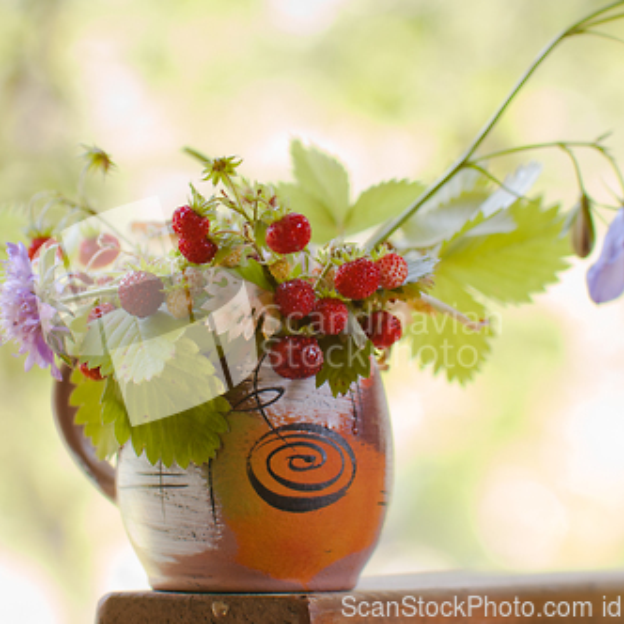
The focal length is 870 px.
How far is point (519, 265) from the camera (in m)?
0.273
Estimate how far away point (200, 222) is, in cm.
21.7
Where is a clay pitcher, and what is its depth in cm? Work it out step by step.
Position in the image: (256, 491)
Edge pixels: (121, 510), (388, 472)
Size in pixels = √((388 - 121)² + (510 - 472)²) = 270 px
Actual size ≈ 7.0 cm
Depth = focal length · actual size / size in pixels = 870 · 7.0 / 270 = 22.6 cm
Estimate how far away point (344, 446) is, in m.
0.231
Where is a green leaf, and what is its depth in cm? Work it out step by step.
Position in the image: (153, 435)
Edge pixels: (70, 403), (220, 442)
Size in pixels = √((220 - 70)² + (442 - 403)²) = 155 px
Actual size ≈ 3.9 cm
Depth = focal length · actual size / size in pixels = 870 · 3.9 / 155 = 21.9 cm
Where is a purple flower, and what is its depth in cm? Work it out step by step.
Position in the image: (25, 311)
Edge pixels: (8, 243), (53, 376)
Size in pixels = √((53 - 8)² + (376 - 243)²) = 140 px
Actual size ≈ 3.6 cm
Depth = focal length · actual size / size in pixels = 870 · 3.6 / 140 = 22.4 cm
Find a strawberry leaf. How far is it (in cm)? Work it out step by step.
Position in the image: (450, 333)
Edge pixels: (442, 267), (455, 380)
Size in pixels = √((455 - 442)² + (380 - 267)²) = 114 px
Actual size ≈ 3.8 cm
Depth = focal length · actual size / size in pixels = 870 · 3.8 / 114 = 29.0 cm
